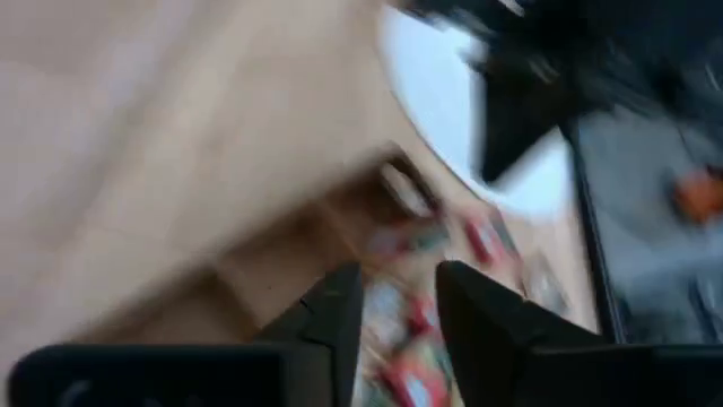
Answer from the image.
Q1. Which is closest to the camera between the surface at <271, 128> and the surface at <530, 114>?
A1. Comparing the surface at <271, 128> with the surface at <530, 114>, the nearer to the camera is the surface at <530, 114>.

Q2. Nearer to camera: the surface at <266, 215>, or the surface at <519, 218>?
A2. Depth-wise, of the surface at <266, 215> and the surface at <519, 218>, the nearer is the surface at <266, 215>.

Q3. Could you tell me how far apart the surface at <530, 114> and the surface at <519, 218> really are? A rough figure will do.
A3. A string stretched from the surface at <530, 114> to the surface at <519, 218> would measure 27cm.

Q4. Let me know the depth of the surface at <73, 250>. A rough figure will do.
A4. The surface at <73, 250> lies at roughly 20cm from the camera.

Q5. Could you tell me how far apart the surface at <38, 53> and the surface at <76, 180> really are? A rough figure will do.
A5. The surface at <76, 180> lies at a distance from the surface at <38, 53> of about 9cm.

